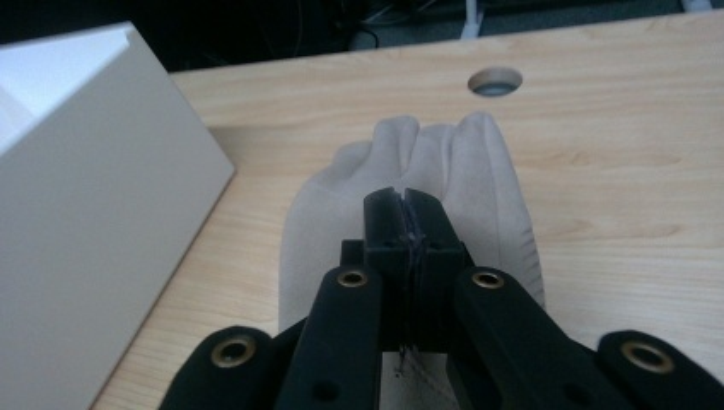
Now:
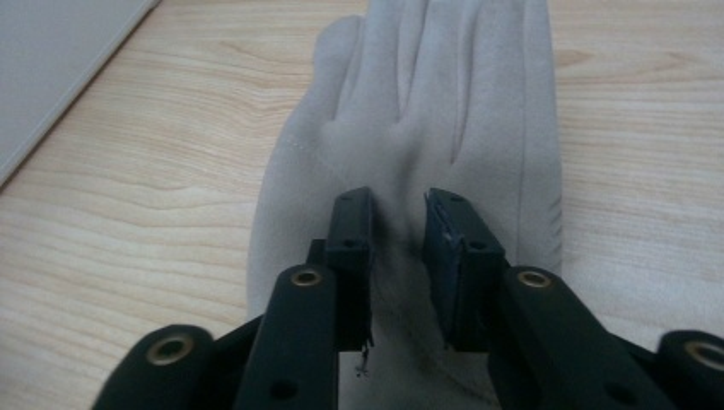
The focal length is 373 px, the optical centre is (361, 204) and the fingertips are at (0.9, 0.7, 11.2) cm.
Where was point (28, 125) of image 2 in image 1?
[161, 276]
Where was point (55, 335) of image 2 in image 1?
out of view
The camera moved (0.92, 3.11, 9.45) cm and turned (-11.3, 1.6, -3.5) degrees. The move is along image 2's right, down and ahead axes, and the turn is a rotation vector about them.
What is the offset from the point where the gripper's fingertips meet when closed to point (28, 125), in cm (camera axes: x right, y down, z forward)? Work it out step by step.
In image 1: (161, 276)
Lens distortion: small
Corrected for the turn = (161, 276) rotated by (11.3, -1.6, 3.5) degrees = (149, 190)
Disparity in x = 149 - 28 = 121 px
Pixels from centre = 149 - 361 = -212 px
Depth = (focal length * move right - pixels from centre * move ahead) / disparity = (373 * 0.92 - (-212) * 9.45) / 121 = (343.16 - (-2003.4)) / 121 = 2346.56 / 121 = 19.4 cm
Right of the camera: about -17.5 cm
Down from the camera: about -4.1 cm
From the fingertips = (right, down, depth) - fingertips = (-17.5, -4.1, 19.4) - (0.9, 0.7, 11.2) = (-18.4, -4.8, 8.2) cm
Between the fingers? no
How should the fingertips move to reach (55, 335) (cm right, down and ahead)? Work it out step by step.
In image 1: out of view, so can't triangulate
Depth: about 14.2 cm
Right of the camera: about -11.8 cm
Down from the camera: about 5.1 cm
From the fingertips = (right, down, depth) - fingertips = (-11.8, 5.1, 14.2) - (0.9, 0.7, 11.2) = (-12.7, 4.4, 3.0) cm
Between the fingers? no
